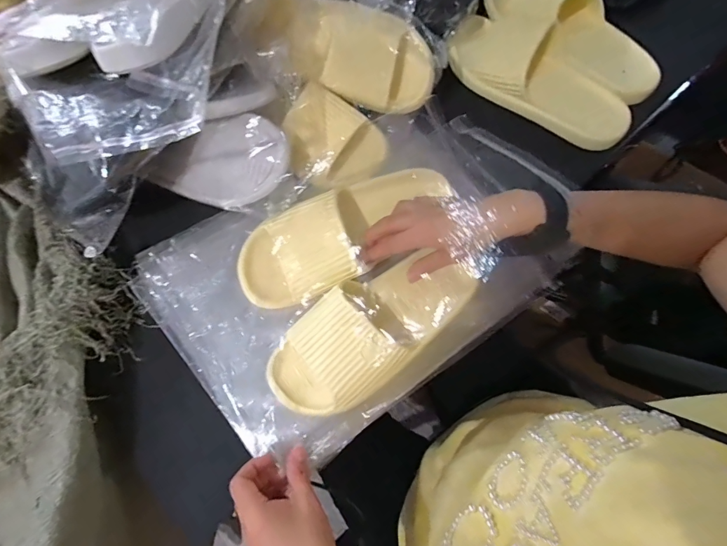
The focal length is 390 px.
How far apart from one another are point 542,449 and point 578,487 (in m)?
0.035

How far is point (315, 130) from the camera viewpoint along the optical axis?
45.7 centimetres

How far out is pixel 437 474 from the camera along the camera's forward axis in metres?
0.462

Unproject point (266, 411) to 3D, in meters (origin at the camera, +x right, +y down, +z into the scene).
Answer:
(-0.102, 0.144, 0.409)

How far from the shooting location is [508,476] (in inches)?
11.26

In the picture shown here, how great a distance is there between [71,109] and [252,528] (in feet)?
1.290

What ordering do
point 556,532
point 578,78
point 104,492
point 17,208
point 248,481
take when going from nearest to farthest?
1. point 556,532
2. point 248,481
3. point 104,492
4. point 17,208
5. point 578,78

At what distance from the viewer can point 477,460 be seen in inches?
14.98

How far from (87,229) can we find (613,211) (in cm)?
53.3

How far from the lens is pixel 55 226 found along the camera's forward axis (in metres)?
0.426

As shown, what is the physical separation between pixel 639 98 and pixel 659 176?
67.6 centimetres

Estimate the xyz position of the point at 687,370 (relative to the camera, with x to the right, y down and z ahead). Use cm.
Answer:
(42.9, 12.9, 51.9)

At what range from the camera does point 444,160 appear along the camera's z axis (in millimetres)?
496

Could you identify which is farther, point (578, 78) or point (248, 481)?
point (578, 78)

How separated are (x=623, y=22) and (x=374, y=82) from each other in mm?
501

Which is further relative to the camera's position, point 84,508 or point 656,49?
point 656,49

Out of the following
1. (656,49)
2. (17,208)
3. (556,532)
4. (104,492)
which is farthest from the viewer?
(656,49)

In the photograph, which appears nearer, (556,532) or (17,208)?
(556,532)

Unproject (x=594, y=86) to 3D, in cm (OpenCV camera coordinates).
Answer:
(30.6, -24.7, 52.0)

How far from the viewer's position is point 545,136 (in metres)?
0.535

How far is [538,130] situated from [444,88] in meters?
0.147

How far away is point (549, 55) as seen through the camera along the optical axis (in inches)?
20.80

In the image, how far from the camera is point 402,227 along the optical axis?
430 mm
